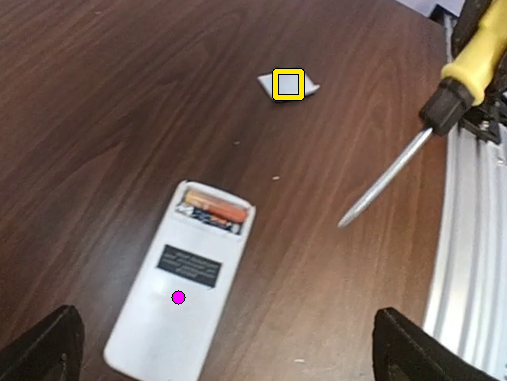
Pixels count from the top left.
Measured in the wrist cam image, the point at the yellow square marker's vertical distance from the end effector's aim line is 0.2 inches up.
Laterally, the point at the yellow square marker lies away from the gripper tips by 2.3 inches to the right.
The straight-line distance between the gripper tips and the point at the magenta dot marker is 4.2 inches.
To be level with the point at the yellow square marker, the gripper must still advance 10.4 inches.
